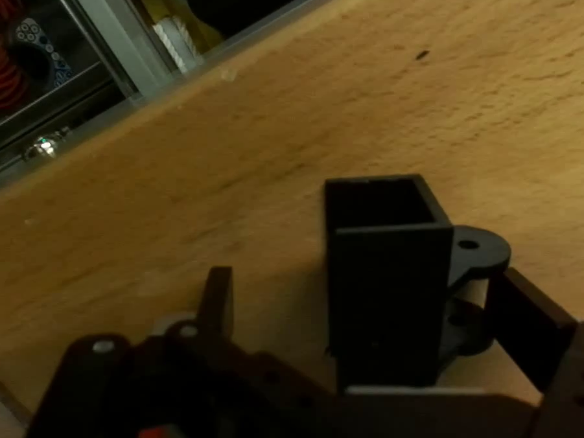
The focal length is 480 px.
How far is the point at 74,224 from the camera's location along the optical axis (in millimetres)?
164

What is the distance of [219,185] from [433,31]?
79 mm

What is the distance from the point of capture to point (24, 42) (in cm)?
94.9

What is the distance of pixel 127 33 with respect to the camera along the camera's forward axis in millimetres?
222

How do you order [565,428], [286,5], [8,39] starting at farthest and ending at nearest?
[8,39] > [286,5] > [565,428]

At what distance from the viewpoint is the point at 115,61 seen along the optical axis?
0.235 m

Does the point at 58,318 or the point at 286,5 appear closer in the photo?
the point at 58,318

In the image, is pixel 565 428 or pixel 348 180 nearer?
pixel 565 428

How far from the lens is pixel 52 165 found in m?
0.155

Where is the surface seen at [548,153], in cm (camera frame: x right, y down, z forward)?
(8.0, -2.0, 15.2)

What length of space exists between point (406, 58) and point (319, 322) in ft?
0.326

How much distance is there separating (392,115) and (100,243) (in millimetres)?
109

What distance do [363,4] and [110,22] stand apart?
140 millimetres

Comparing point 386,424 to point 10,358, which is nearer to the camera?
point 386,424

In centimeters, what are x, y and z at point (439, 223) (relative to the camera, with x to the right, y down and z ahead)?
(3.8, 0.1, 12.6)

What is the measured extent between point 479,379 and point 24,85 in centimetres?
115.5

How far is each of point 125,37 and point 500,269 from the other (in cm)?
19.0

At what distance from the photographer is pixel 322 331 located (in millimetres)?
185

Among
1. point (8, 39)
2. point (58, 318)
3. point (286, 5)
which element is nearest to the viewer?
point (58, 318)

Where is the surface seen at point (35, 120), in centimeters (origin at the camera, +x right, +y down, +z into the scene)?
(-22.1, -8.5, 40.2)

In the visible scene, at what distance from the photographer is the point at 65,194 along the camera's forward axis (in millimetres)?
158

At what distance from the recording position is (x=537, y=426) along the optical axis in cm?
7.8

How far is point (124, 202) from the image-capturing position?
16.0cm
